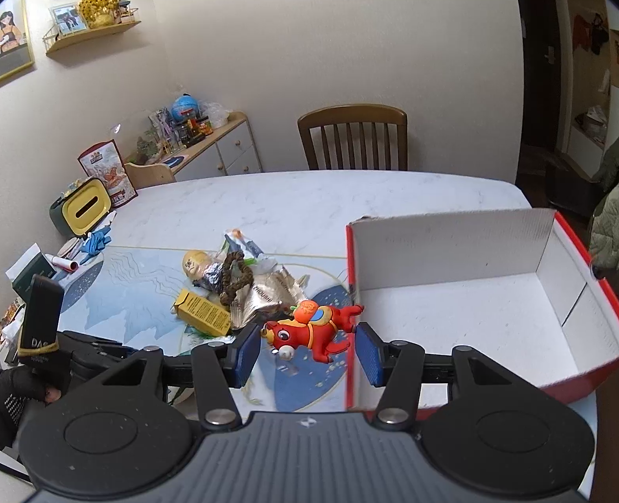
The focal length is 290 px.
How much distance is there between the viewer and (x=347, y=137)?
1.190 metres

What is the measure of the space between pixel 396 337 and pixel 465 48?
1.181 metres

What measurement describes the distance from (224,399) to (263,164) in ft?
4.991

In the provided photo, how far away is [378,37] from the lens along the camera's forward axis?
93.5 cm

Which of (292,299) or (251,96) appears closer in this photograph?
(292,299)

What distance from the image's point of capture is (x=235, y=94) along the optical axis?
124.9 cm

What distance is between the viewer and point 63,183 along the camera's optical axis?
74.7 centimetres

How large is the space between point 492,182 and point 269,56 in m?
1.073

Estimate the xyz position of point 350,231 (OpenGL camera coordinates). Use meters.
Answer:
(0.045, 0.023, -0.321)

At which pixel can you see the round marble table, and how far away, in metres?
(310, 201), 0.592 metres

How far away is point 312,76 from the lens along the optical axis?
1122 mm

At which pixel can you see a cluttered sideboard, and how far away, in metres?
(216, 150), 1.112 metres

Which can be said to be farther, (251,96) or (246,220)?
(251,96)

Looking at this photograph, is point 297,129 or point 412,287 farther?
point 297,129

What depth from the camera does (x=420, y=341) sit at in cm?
30.8

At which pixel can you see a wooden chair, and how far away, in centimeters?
[354,139], 118.6 centimeters

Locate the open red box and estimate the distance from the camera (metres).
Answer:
(448, 241), 0.326 metres

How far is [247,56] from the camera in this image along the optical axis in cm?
110.8

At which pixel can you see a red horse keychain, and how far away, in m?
(314, 332), 0.138 m

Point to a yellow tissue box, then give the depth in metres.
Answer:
[84, 209], 0.717 metres

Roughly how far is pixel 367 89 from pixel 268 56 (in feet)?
1.524

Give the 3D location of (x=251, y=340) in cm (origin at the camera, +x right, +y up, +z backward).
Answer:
(-2.3, -3.5, -11.0)

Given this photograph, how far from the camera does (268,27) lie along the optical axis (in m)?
0.999
